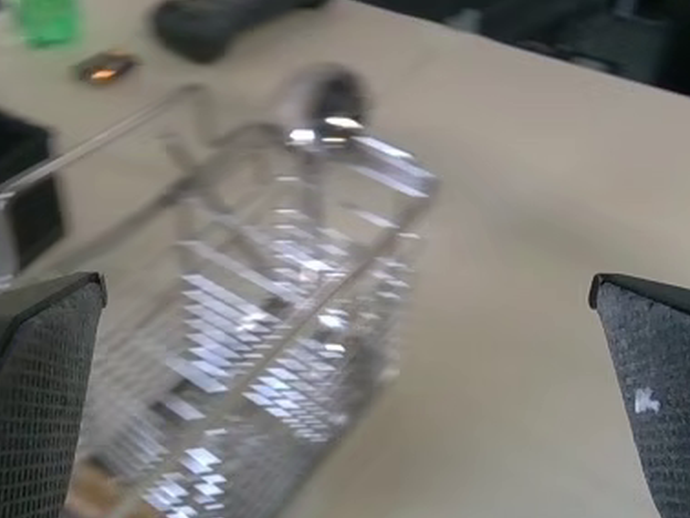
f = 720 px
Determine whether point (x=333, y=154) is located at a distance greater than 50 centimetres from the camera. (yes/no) no
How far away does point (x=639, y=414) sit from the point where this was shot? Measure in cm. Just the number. 9.7
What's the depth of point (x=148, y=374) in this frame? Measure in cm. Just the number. 35.7
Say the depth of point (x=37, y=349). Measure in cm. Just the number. 7.6
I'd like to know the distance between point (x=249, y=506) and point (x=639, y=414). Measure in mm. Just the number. 253
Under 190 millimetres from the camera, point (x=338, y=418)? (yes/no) no
